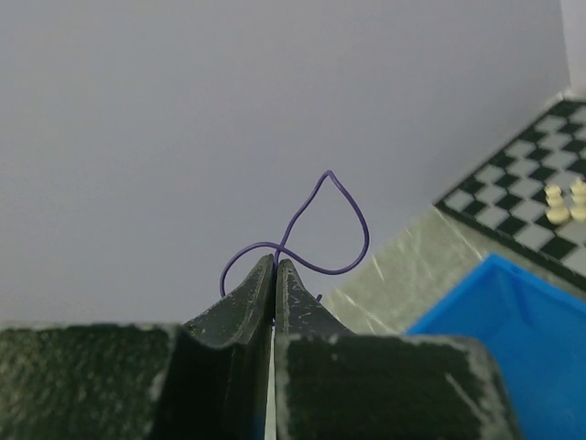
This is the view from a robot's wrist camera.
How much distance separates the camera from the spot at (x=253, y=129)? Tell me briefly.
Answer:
About 19.6 in.
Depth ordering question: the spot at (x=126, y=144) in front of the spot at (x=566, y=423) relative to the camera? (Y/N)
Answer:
N
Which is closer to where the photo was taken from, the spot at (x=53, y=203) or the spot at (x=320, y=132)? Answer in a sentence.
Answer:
I'd say the spot at (x=53, y=203).
